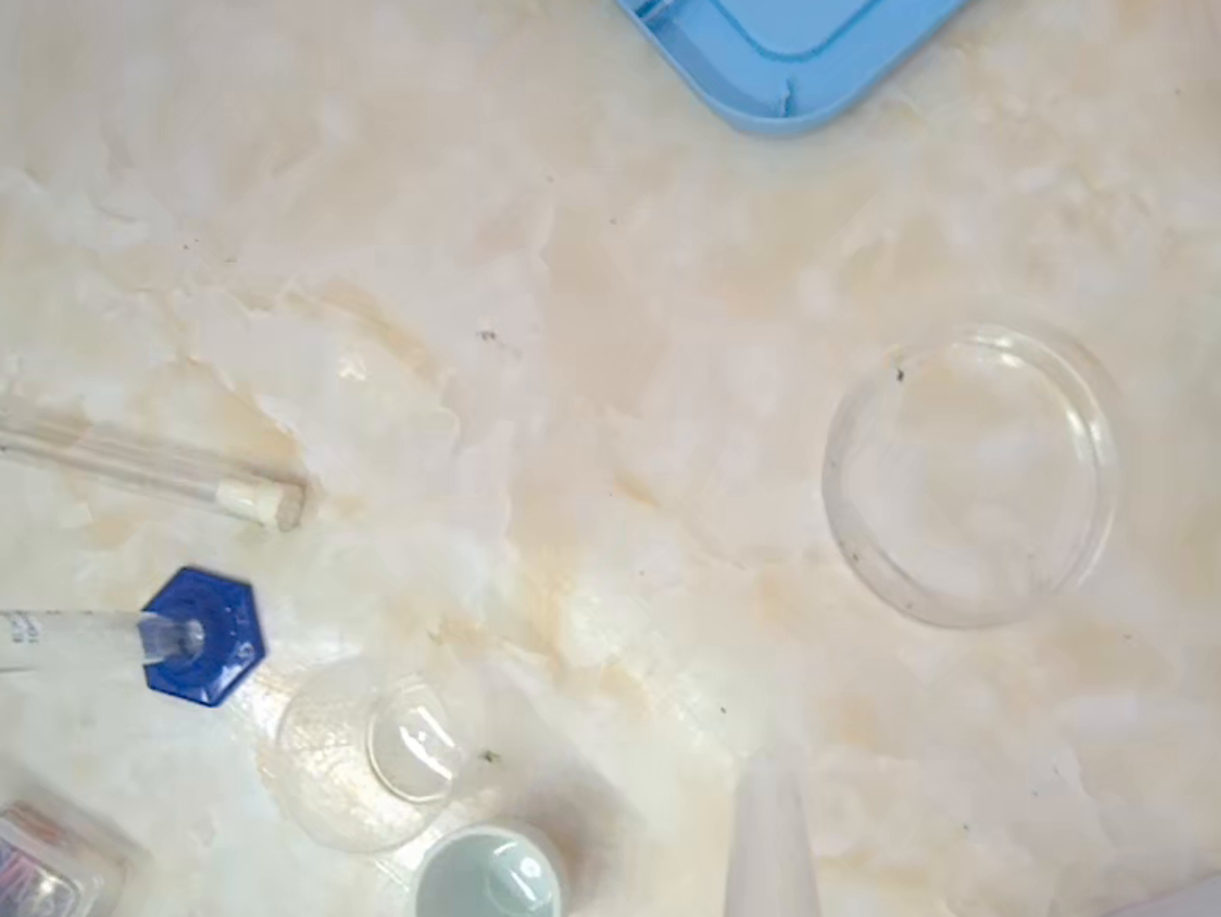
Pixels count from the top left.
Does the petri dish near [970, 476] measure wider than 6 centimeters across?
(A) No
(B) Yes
(B) Yes
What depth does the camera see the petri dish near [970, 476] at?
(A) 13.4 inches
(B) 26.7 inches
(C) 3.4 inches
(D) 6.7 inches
(A) 13.4 inches
